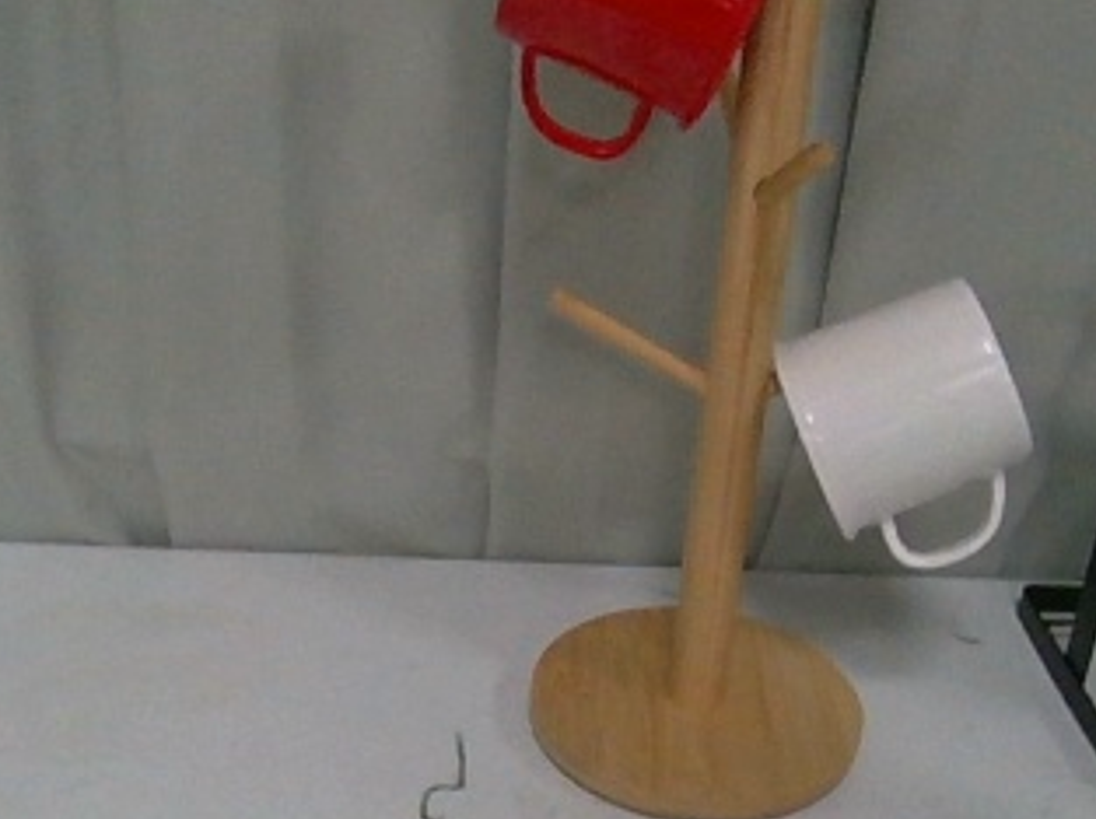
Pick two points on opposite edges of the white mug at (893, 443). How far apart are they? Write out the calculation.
Real size ≈ 6.7 cm
Opposite edges: (814, 474), (1021, 396)
Size in the image = √((1021 - 814)² + (474 - 396)²) = 221 px
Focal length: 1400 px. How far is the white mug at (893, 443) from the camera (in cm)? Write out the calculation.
Distance = focal length × real size / size in the image = 1400 × 6.7 / 221 = 42.4 cm
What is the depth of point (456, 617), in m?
0.600
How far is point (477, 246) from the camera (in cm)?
53.9
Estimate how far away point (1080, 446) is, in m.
0.583
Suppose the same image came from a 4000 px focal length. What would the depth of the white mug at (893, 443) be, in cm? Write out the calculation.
Distance = focal length × real size / size in the image = 4000 × 6.7 / 221 = 121.3 cm
